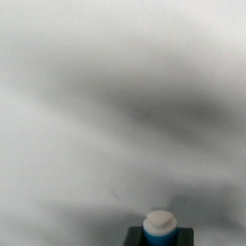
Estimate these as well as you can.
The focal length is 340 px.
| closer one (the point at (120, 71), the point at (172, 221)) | point at (172, 221) |
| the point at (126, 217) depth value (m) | 0.20 |
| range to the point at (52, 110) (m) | 0.20 |
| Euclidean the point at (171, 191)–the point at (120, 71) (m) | 0.07 |
